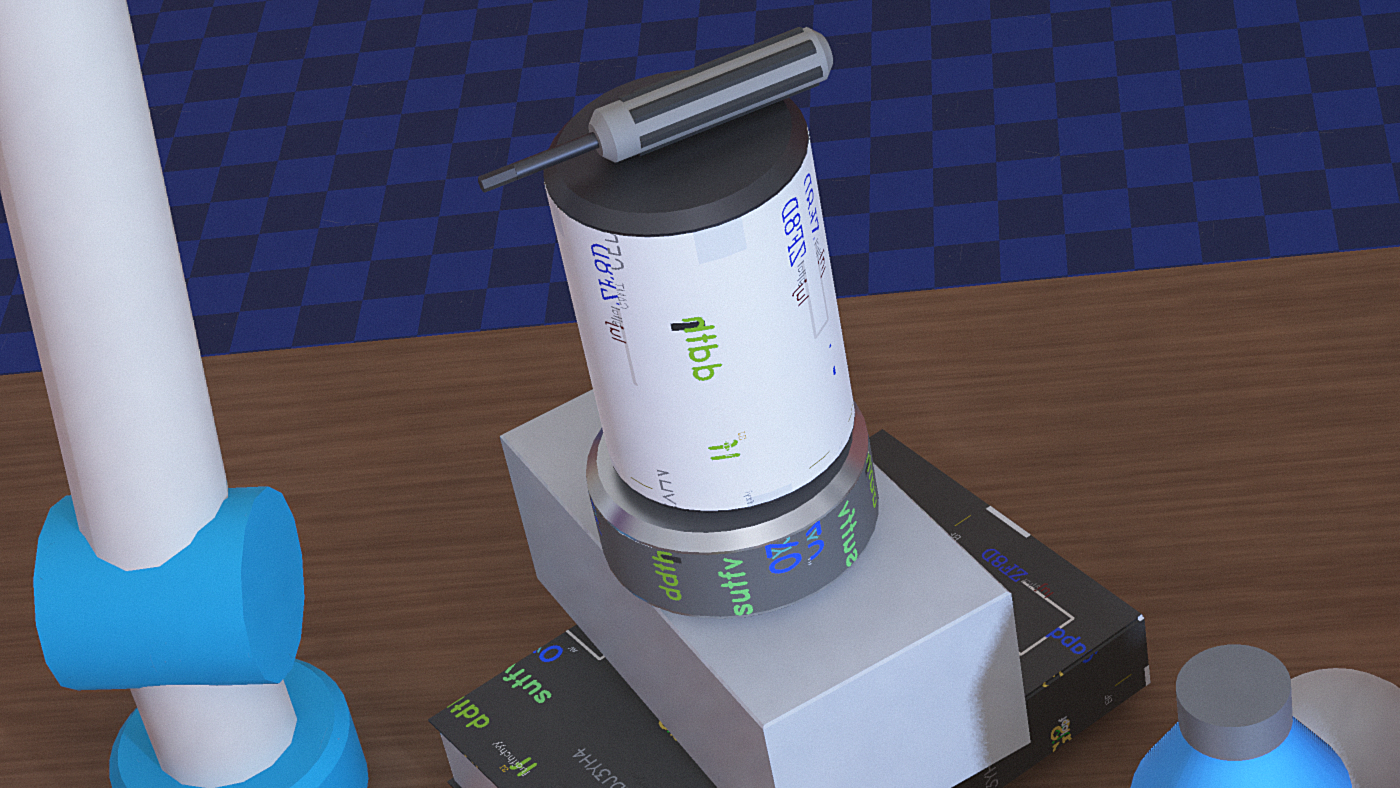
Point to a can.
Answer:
(707, 308)

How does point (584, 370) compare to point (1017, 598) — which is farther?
point (584, 370)

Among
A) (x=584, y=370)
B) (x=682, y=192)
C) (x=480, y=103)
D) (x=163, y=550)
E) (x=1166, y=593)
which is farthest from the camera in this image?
(x=480, y=103)

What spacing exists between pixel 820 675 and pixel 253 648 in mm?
178

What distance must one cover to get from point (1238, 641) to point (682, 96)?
30.4cm

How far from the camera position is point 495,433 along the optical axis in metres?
1.16

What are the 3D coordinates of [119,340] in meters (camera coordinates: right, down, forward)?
(-0.170, -0.016, 0.910)

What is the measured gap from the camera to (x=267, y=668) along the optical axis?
95.4 centimetres

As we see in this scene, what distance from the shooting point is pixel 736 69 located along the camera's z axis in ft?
2.77

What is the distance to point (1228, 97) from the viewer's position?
242.6cm

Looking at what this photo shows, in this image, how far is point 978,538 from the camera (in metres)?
1.02

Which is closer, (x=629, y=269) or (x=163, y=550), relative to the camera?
(x=629, y=269)

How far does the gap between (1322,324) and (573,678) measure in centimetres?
32.3

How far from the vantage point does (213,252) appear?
8.144 feet

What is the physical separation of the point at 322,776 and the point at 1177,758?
11.84 inches

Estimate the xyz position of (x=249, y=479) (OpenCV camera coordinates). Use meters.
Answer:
(-0.169, 0.032, 1.164)

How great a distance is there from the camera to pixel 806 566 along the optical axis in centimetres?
90.2

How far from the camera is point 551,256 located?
240.8 centimetres
